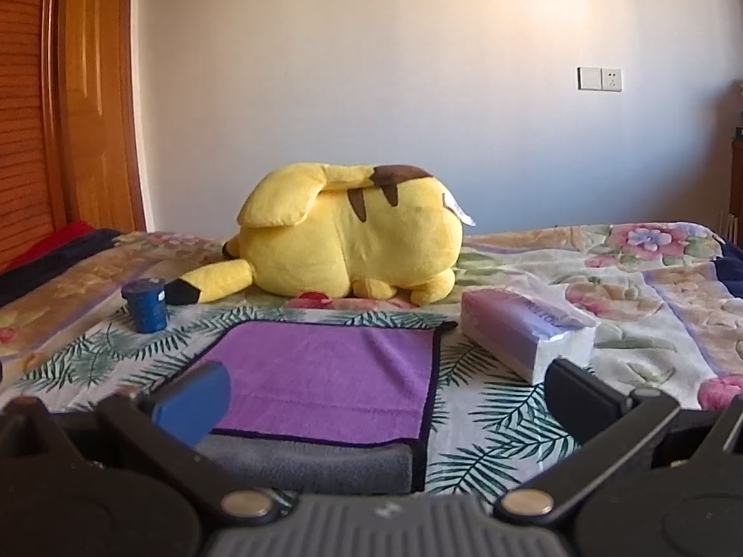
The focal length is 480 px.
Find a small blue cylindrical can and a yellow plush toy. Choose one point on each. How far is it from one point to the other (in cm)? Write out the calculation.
Small blue cylindrical can: at (145, 293), depth: about 60.0 cm
Yellow plush toy: at (371, 232), depth: about 77.2 cm
Difference across the image: about 32.1 cm
Depth difference = 77.2 - 60.0 = 17.2 cm
Straight-line distance = sqrt(difference across the image^2 + depth difference^2) = sqrt(32.1^2 + 17.2^2) = 36.4 cm
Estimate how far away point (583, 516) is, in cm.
5.1
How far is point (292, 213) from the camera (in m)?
0.755
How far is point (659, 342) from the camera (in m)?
0.562
